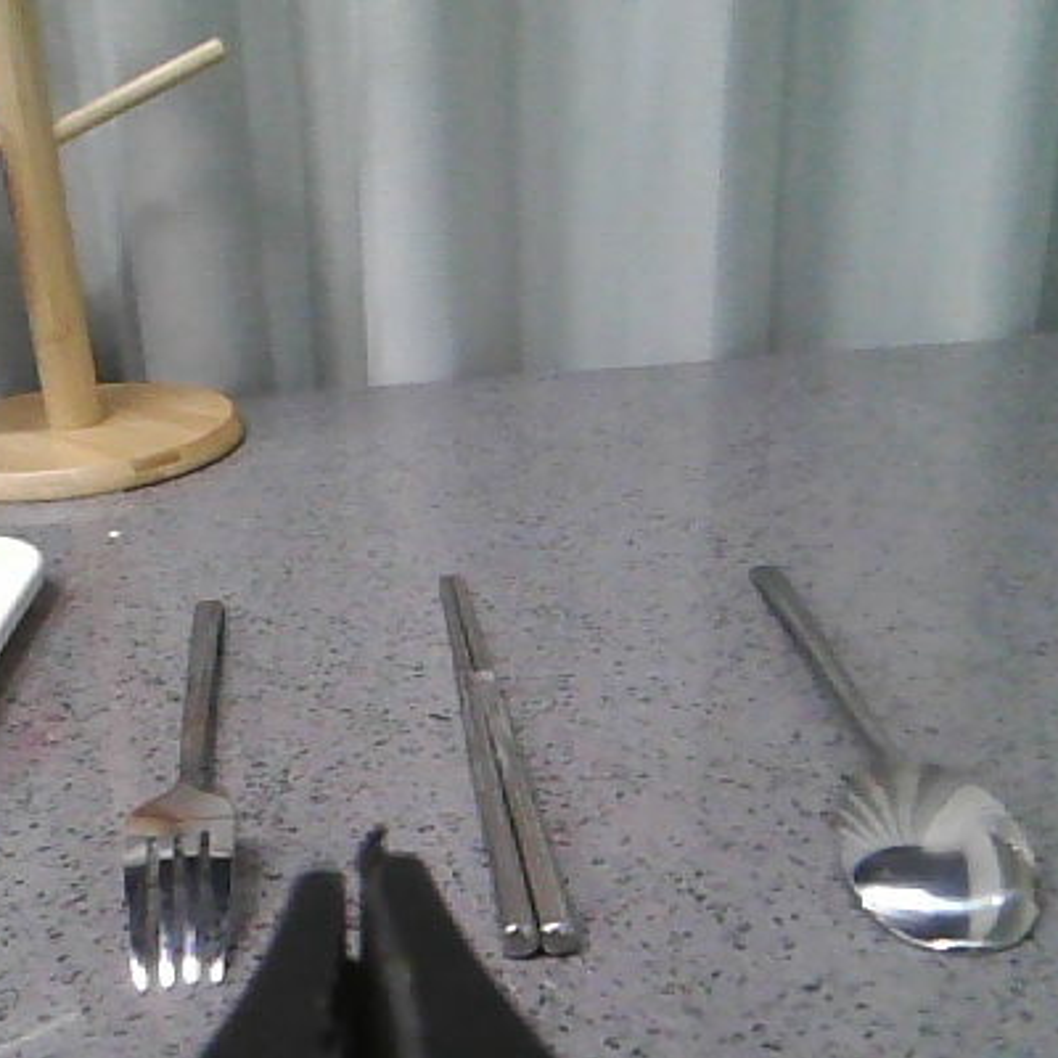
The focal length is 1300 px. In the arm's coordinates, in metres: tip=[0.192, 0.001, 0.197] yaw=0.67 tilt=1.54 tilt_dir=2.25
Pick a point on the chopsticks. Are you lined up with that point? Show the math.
Chopsticks: pixel (506, 778)
Spot straight below the gripper: below the image
Gap right in the image: about 0.026 m
Gap up in the image: about 0.179 m
Image right, in the arm's axes = (cos(yaw), sin(yaw)) = (cos(0.67), sin(0.67)) = (0.784, 0.621)
Image up, in the arm's axes = (-sin(yaw), cos(yaw)) = (-0.621, 0.784)
Move = gap right * image right + gap up * image up = 0.026 * (0.784, 0.621) + 0.179 * (-0.621, 0.784) = (-0.091, 0.156) m
New position = tip + move = (0.192, 0.001) + (-0.091, 0.156) = (0.101, 0.157) m
Length of the move = sqrt((-0.091)^2 + 0.156^2) = 0.181 m
Lined up (within 0.02 m)? 0.181 >= 0.02, so no
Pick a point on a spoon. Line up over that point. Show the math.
Spoon: pixel (890, 768)
Spot straight below the gripper: below the image
Gap right in the image: about 0.115 m
Gap up in the image: about 0.176 m
Image right, in the arm's axes = (cos(yaw), sin(yaw)) = (cos(0.67), sin(0.67)) = (0.784, 0.621)
Image up, in the arm's axes = (-sin(yaw), cos(yaw)) = (-0.621, 0.784)
Move = gap right * image right + gap up * image up = 0.115 * (0.784, 0.621) + 0.176 * (-0.621, 0.784) = (-0.019, 0.209) m
New position = tip + move = (0.192, 0.001) + (-0.019, 0.209) = (0.173, 0.210) m
Length of the move = sqrt((-0.019)^2 + 0.209^2) = 0.210 m
Lined up to begin with (within 0.02 m)? 0.210 >= 0.02, so no
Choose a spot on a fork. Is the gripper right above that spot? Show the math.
Fork: pixel (191, 808)
Spot straight below the gripper: below the image
Gap right in the image: about -0.046 m
Gap up in the image: about 0.155 m
Image right, in the arm's axes = (cos(yaw), sin(yaw)) = (cos(0.67), sin(0.67)) = (0.784, 0.621)
Image up, in the arm's axes = (-sin(yaw), cos(yaw)) = (-0.621, 0.784)
Move = gap right * image right + gap up * image up = -0.046 * (0.784, 0.621) + 0.155 * (-0.621, 0.784) = (-0.132, 0.093) m
New position = tip + move = (0.192, 0.001) + (-0.132, 0.093) = (0.060, 0.094) m
Length of the move = sqrt((-0.132)^2 + 0.093^2) = 0.161 m
Lined up (within 0.02 m)? 0.161 >= 0.02, so no
